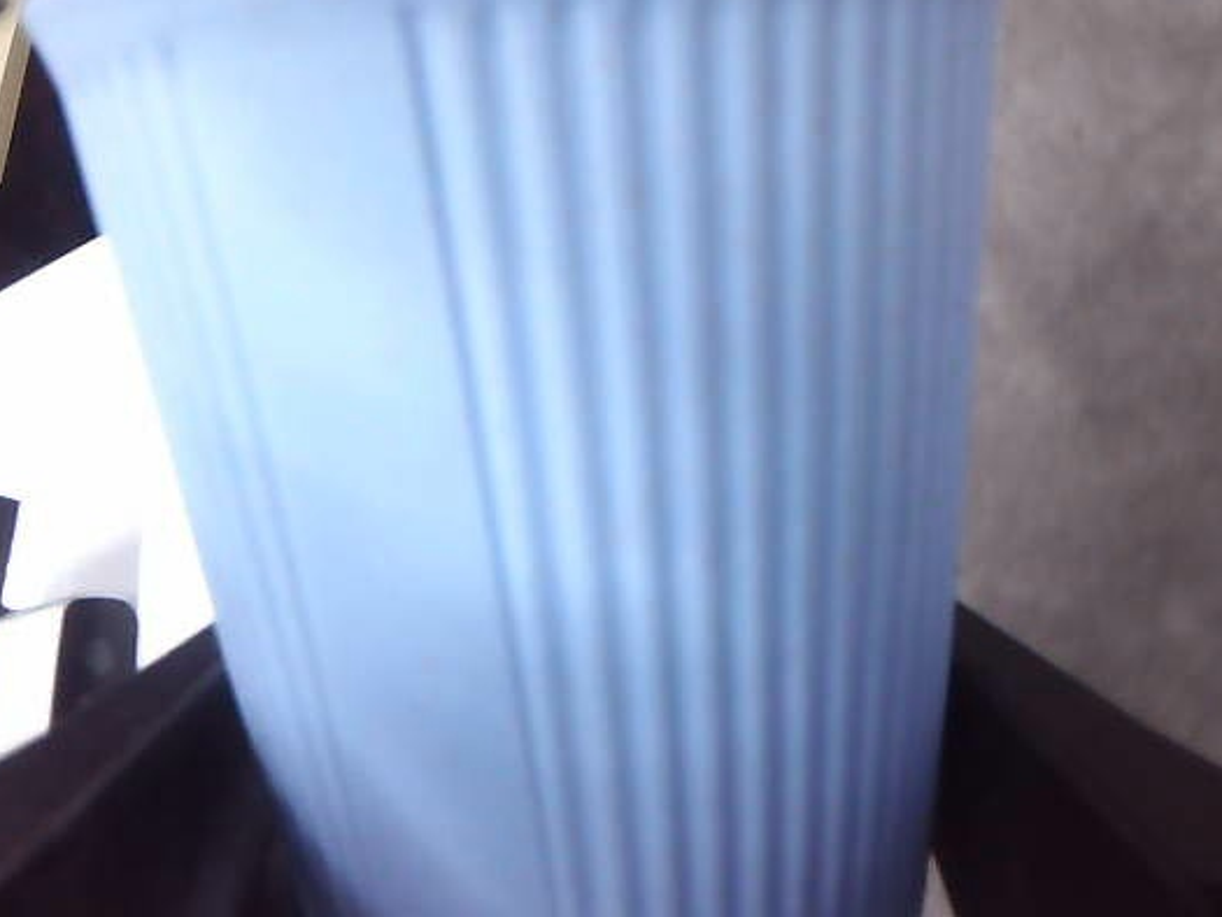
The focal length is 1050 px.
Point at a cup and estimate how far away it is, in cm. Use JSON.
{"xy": [536, 196], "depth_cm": 6.1}
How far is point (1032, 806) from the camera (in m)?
0.087
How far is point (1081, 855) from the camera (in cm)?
8.0
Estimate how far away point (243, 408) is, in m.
0.072
